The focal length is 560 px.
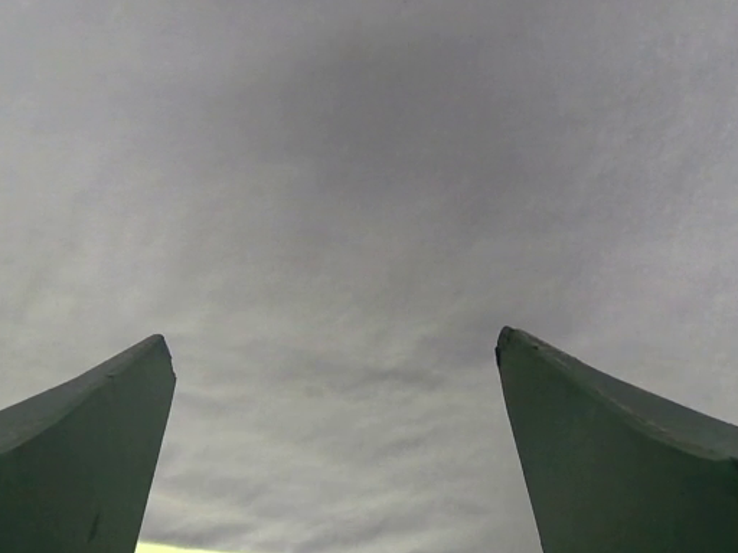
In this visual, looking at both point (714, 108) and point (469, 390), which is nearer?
point (714, 108)

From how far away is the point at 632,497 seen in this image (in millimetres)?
84

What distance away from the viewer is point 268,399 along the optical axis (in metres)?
0.273

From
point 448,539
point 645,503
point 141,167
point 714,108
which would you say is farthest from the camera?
point 448,539

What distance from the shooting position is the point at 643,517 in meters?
0.081

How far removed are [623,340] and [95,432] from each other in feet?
0.612

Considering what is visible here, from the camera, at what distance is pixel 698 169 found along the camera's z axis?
18.7 cm

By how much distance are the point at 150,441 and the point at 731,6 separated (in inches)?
7.90

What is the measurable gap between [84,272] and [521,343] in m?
0.211

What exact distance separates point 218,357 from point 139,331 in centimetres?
4.1

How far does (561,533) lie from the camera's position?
111 mm

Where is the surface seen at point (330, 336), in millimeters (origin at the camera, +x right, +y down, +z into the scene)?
(-18, 27, 252)

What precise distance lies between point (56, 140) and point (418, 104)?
15.6 centimetres

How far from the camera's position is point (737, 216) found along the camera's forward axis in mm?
190

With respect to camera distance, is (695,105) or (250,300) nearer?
(695,105)

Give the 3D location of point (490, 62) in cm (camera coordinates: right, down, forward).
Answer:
(4.0, -7.2, 18.9)

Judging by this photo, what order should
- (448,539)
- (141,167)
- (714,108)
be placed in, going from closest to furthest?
(714,108)
(141,167)
(448,539)

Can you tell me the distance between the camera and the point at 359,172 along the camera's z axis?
217 mm

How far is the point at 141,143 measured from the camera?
22.9 centimetres

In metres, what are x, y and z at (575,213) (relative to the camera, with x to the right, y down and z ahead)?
(0.072, -0.022, 0.200)

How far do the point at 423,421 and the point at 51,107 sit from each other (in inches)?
8.41

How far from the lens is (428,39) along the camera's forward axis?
192 millimetres

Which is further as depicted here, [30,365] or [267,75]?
[30,365]
